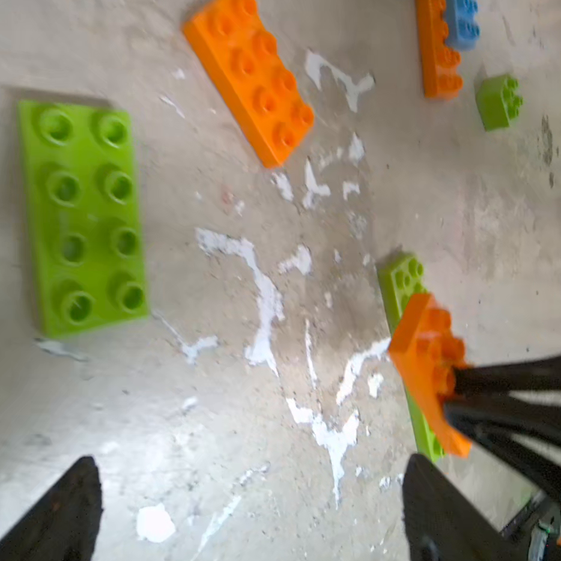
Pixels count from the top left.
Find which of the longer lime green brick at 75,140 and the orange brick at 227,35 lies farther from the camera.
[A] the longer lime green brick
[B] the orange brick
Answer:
[B]
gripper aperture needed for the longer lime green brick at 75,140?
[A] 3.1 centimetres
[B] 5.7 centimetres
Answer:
[A]
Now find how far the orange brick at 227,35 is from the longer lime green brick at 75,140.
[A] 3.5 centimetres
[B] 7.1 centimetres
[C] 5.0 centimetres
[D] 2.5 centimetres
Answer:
[B]
